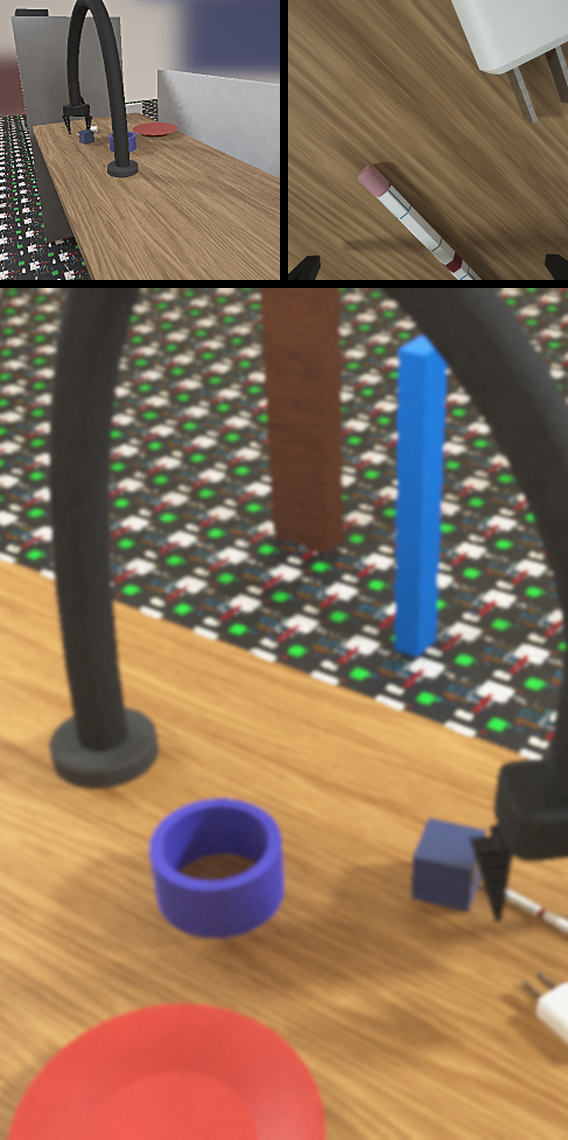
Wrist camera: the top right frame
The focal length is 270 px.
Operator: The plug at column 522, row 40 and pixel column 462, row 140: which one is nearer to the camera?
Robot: the plug at column 522, row 40
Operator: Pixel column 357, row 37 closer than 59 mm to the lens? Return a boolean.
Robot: false
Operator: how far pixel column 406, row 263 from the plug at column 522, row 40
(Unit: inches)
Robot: 3.5 in
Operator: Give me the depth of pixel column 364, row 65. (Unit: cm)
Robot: 8.4 cm
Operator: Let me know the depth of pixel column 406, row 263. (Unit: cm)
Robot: 10.6 cm
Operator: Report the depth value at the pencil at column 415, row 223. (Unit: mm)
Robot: 94 mm
